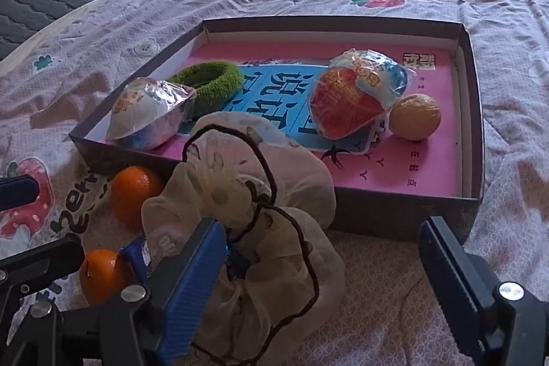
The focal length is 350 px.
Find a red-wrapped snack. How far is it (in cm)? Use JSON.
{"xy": [361, 85], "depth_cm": 21.3}
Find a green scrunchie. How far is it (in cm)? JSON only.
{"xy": [217, 82], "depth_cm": 27.8}
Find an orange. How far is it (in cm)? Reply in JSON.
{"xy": [136, 184], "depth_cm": 18.7}
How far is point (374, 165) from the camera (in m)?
0.21
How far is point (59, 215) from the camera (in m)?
0.20
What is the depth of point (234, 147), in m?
0.14
